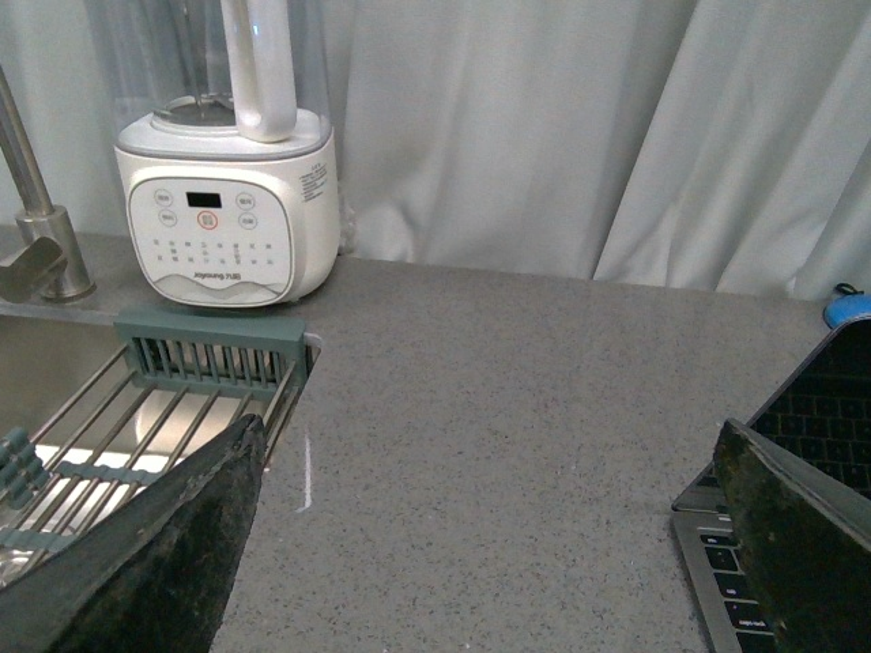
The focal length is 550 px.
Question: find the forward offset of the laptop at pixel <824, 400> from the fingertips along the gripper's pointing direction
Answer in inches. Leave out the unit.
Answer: 5.4

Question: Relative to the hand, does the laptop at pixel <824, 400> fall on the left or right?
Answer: right

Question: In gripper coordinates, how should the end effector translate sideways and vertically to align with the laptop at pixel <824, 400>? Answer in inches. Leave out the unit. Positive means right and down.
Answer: 7.3, 3.8

